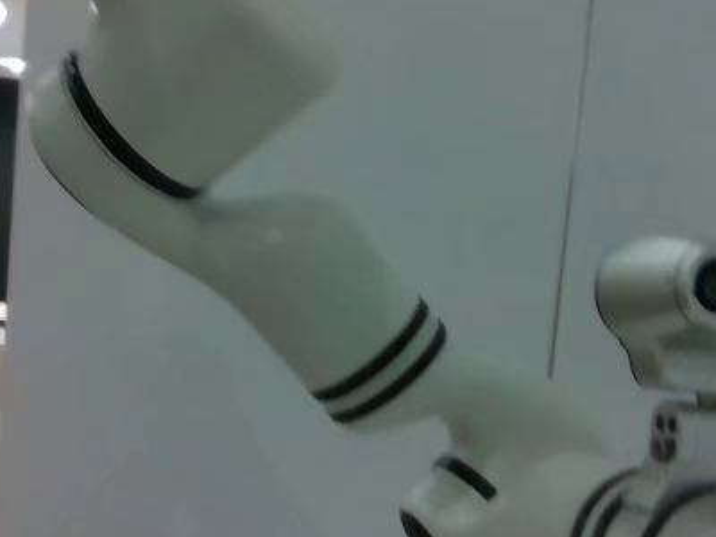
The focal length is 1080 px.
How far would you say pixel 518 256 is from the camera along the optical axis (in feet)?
2.414

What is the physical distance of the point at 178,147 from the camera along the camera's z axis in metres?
0.384

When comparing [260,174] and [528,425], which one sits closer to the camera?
[528,425]

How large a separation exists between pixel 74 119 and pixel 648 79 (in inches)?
17.86

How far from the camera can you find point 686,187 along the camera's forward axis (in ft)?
2.378

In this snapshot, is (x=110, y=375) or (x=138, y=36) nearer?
(x=138, y=36)

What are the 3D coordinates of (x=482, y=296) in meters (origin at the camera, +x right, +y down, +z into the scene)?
(0.085, 0.019, 0.739)

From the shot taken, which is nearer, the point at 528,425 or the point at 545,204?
the point at 528,425

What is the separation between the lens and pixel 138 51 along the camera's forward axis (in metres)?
0.369

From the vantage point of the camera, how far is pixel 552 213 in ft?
2.405

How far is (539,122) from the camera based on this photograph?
28.78 inches

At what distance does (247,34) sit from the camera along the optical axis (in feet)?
1.187

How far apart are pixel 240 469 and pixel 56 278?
185 millimetres

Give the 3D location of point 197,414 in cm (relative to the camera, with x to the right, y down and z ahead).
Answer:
(-11.2, 10.2, 75.8)

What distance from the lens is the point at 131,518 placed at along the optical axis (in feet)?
2.514

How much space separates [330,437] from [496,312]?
145mm

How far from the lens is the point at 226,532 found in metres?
0.760

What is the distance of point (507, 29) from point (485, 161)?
0.291 ft

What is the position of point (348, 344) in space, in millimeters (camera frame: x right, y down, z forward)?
(-4, 29, 407)

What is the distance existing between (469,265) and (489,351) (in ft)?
0.199

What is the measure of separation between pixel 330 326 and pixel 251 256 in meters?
0.039
